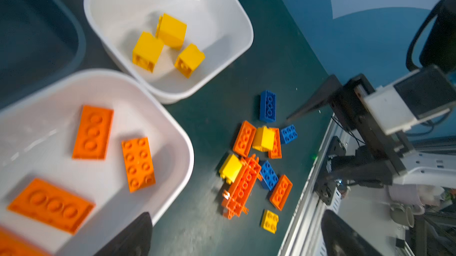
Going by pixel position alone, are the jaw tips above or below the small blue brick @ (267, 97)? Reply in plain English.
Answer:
The jaw tips appear below the small blue brick @ (267, 97) in the picture.
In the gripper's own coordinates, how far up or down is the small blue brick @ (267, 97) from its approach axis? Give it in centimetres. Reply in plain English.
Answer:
The gripper's vertical error to the small blue brick @ (267, 97), expressed in its own frame, is 4.0 centimetres down.
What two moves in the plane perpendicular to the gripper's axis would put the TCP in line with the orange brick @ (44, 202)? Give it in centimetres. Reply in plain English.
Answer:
To line the gripper up with the orange brick @ (44, 202) in its own frame, it should move 20.2 centimetres to the left and 6.3 centimetres down.
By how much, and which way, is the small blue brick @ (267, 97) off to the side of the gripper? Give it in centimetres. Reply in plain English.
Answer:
The horizontal offset in the image from the tool tip to the small blue brick @ (267, 97) is 7.7 centimetres to the right.
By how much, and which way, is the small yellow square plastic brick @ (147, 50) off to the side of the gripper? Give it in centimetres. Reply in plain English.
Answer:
The horizontal offset in the image from the tool tip to the small yellow square plastic brick @ (147, 50) is 12.5 centimetres to the left.
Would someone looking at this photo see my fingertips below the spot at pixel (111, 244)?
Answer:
No.
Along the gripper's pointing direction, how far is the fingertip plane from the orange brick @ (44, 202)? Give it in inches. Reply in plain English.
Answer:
The forward distance from the fingertips along the gripper's pointing direction to the orange brick @ (44, 202) is 2.5 inches.
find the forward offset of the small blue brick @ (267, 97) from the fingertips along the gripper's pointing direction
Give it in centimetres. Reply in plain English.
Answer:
The forward distance from the fingertips along the gripper's pointing direction to the small blue brick @ (267, 97) is 30.4 centimetres.
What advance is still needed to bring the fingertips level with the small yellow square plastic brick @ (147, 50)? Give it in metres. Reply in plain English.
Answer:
The gripper's remaining advance to be level with the small yellow square plastic brick @ (147, 50) is 0.201 metres.
